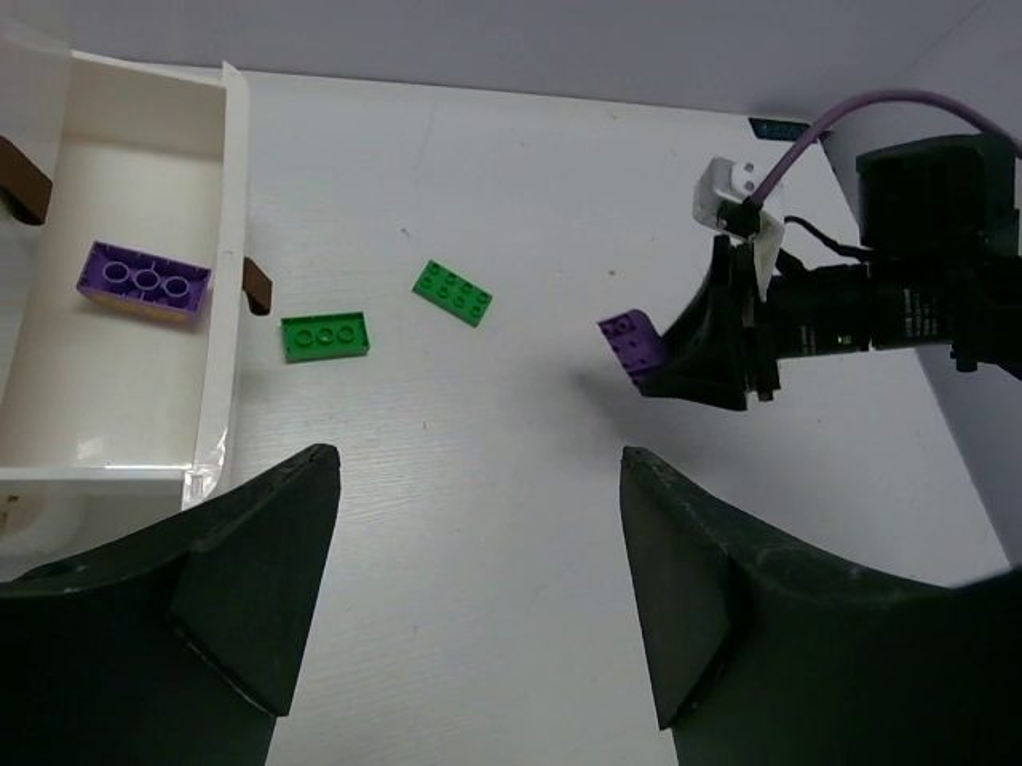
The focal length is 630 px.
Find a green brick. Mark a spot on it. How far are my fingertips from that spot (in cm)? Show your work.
Where the fingertips would meet: pixel (476, 459), depth: about 14.9 cm
Green brick: pixel (438, 286), depth: about 53.8 cm
Ahead = object depth - fingertip depth = 53.8 - 14.9 = 38.9 cm
Right of the fingertips: about -4.7 cm
Down from the fingertips: about -10.5 cm
Total distance = sqrt(ahead^2 + right^2 + down^2) = sqrt(38.9^2 + (-4.7)^2 + (-10.5)^2) = 40.6 cm
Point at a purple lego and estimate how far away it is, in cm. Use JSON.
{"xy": [125, 280], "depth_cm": 35.6}
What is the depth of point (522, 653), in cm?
46.5
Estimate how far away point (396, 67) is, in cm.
59.6
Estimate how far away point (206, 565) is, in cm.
8.5
